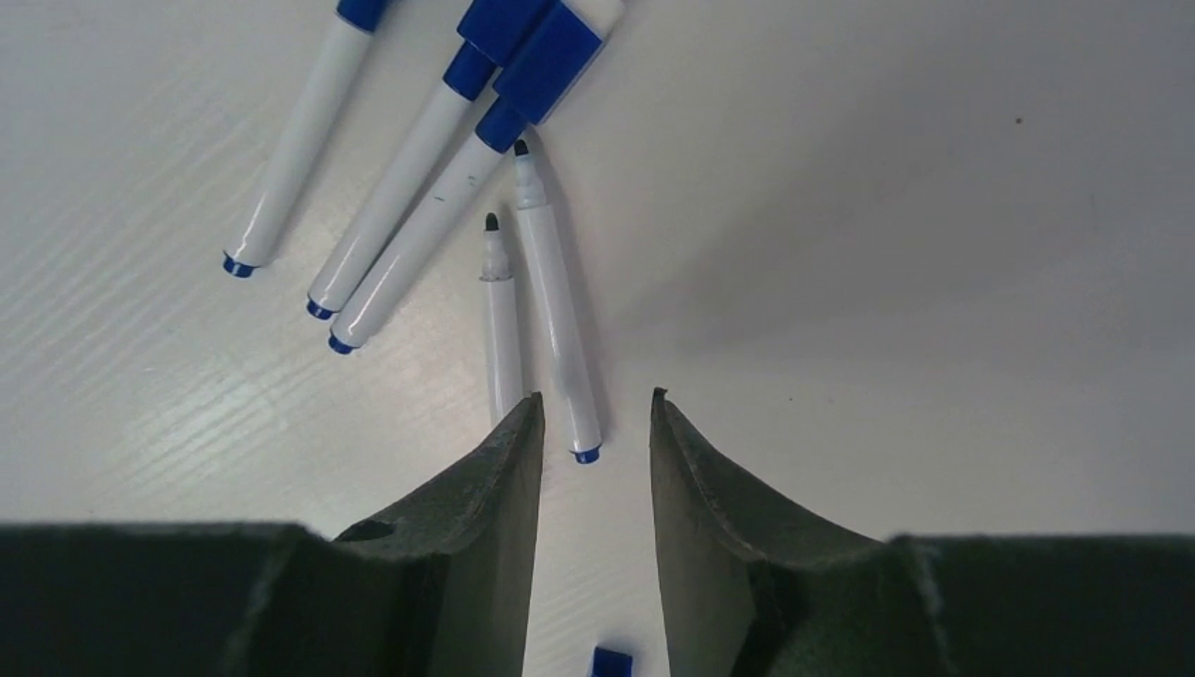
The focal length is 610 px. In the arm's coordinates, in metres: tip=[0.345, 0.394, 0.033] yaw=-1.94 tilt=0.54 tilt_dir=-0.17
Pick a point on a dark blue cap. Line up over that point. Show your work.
Dark blue cap: at (238, 268)
Where the gripper would land: (604, 375)
Offset right in the image: about -0.097 m
Offset up in the image: about 0.029 m
Image right, in the arm's axes = (cos(yaw), sin(yaw)) = (cos(-1.94), sin(-1.94)) = (-0.361, -0.933)
Image up, in the arm's axes = (-sin(yaw), cos(yaw)) = (0.933, -0.361)
Move = offset right * image right + offset up * image up = -0.097 * (-0.361, -0.933) + 0.029 * (0.933, -0.361) = (0.062, 0.080) m
Target = tip + move = (0.345, 0.394) + (0.062, 0.080) = (0.407, 0.474) m
Length of the move = sqrt(0.062^2 + 0.080^2) = 0.101 m
Lined up already (within 0.02 m)? 0.101 >= 0.02, so no
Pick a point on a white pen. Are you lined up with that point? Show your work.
White pen: at (537, 217)
Where the gripper would land: (604, 375)
Offset right in the image: about -0.017 m
Offset up in the image: about 0.043 m
Image right, in the arm's axes = (cos(yaw), sin(yaw)) = (cos(-1.94), sin(-1.94)) = (-0.361, -0.933)
Image up, in the arm's axes = (-sin(yaw), cos(yaw)) = (0.933, -0.361)
Move = offset right * image right + offset up * image up = -0.017 * (-0.361, -0.933) + 0.043 * (0.933, -0.361) = (0.046, 0.000) m
Target = tip + move = (0.345, 0.394) + (0.046, 0.000) = (0.391, 0.394) m
Length of the move = sqrt(0.046^2 + 0.000^2) = 0.046 m
Lined up (within 0.02 m)? 0.046 >= 0.02, so no
